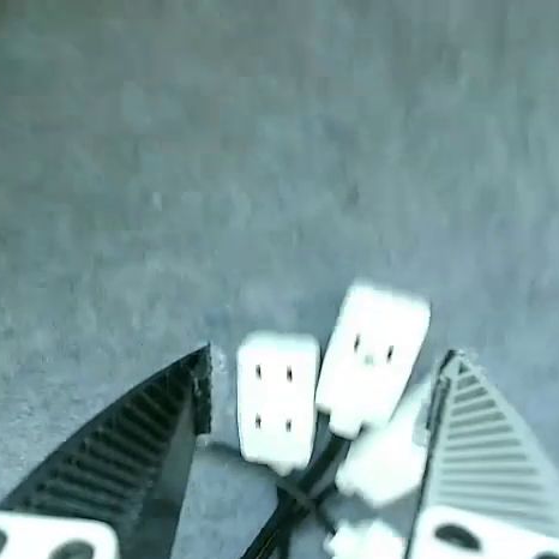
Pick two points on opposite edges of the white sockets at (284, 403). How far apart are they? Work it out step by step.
Actual span: about 3.0 cm
Edges: (237, 400), (315, 405)
Apparent span = sqrt((315 - 237)^2 + (405 - 400)^2) = 78 px
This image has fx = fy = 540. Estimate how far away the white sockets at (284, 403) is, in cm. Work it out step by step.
Depth = focal length * actual span / apparent span = 540 * 3.0 / 78 = 20.8 cm
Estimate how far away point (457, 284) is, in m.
0.201
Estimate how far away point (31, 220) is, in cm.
24.3
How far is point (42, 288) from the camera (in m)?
0.245
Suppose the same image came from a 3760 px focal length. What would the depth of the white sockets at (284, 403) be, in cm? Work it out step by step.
Depth = focal length * actual span / apparent span = 3760 * 3.0 / 78 = 144.6 cm
